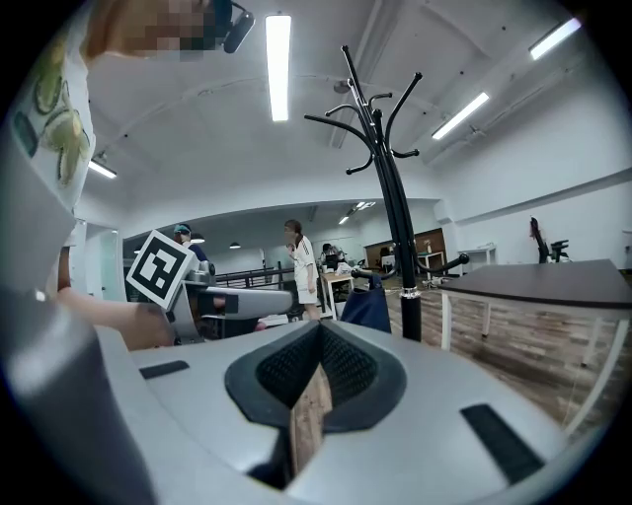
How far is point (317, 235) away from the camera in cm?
461.3

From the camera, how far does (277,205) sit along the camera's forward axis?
243.9 cm

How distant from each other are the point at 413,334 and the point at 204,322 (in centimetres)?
42.9

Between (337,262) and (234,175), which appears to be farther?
(337,262)

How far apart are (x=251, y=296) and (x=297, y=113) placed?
2.913 metres

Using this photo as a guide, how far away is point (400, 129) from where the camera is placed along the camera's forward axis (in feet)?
7.308

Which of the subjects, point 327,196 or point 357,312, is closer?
point 357,312

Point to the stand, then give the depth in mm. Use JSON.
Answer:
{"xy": [390, 207], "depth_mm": 336}

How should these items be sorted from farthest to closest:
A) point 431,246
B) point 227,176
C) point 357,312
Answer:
point 431,246, point 227,176, point 357,312

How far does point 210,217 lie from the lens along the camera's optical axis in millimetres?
2303

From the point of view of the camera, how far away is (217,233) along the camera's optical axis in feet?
13.036

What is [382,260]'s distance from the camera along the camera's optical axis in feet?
16.847

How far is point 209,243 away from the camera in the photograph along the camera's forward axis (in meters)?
3.930

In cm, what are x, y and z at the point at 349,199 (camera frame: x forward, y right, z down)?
(265.4, 56.7, -91.5)

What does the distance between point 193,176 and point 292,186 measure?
6.587 ft

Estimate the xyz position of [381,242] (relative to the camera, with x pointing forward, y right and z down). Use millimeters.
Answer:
(4912, 2181, -238)

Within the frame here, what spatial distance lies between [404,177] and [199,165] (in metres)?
4.259

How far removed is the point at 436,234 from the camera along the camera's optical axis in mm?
3346
